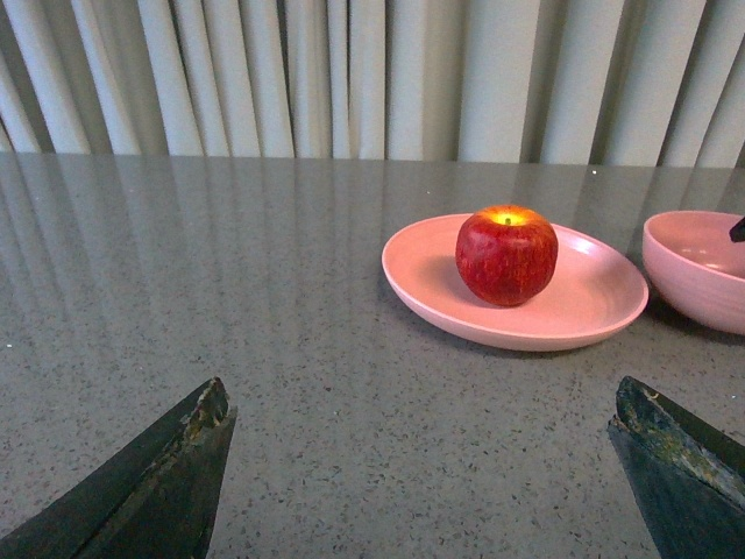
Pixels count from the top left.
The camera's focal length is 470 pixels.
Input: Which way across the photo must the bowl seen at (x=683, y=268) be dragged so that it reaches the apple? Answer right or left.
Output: Left.
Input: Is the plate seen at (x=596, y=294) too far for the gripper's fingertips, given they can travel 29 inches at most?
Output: No.
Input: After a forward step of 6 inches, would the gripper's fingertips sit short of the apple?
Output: Yes.
